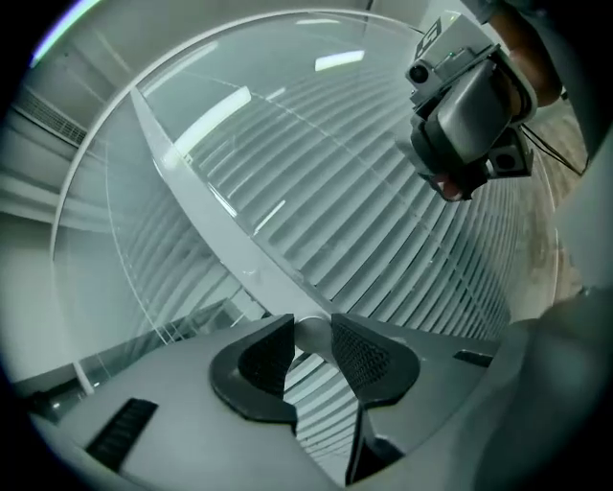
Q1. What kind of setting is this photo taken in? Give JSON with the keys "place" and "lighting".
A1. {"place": "indoors", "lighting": "long bright ceiling lights"}

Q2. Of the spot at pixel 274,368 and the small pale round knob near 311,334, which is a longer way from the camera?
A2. the small pale round knob near 311,334

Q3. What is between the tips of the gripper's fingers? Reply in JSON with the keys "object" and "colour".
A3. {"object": "small round knob", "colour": "pale grey"}

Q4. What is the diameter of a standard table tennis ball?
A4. A standard table tennis ball is 40 millimetres across.

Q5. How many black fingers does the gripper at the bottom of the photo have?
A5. The gripper at the bottom has two black fingers.

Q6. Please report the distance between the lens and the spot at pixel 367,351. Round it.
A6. 3 inches

